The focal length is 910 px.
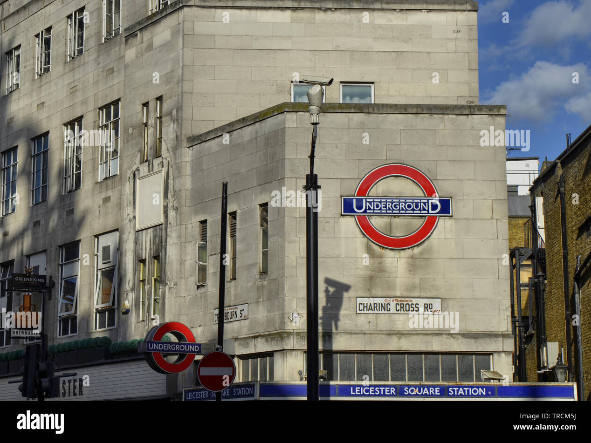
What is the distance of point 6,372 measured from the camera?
118ft

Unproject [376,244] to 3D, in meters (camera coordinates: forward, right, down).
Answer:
(24.92, 2.22, 0.63)

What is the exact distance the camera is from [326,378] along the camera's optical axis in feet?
79.5

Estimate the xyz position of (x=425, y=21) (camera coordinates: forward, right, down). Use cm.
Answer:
(2967, 423, -654)

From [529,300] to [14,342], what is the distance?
22.7 metres

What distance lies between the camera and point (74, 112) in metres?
35.0

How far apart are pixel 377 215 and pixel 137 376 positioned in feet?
31.4

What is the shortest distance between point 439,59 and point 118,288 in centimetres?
1318

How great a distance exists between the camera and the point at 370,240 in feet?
81.8

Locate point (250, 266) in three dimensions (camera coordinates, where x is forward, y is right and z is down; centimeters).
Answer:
(2583, -128, 128)

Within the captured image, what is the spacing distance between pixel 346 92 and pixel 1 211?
17.5m

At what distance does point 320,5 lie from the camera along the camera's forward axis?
29.8 metres

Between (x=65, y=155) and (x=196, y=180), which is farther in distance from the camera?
(x=65, y=155)

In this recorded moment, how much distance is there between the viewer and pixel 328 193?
990 inches

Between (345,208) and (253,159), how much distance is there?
3.26 metres

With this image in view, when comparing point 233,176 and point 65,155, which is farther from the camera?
point 65,155

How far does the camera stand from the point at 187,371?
27238 millimetres

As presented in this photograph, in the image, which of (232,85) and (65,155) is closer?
(232,85)

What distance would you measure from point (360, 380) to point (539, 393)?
4.67 metres

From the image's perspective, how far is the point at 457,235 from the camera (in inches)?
989

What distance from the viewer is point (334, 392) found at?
23.2m
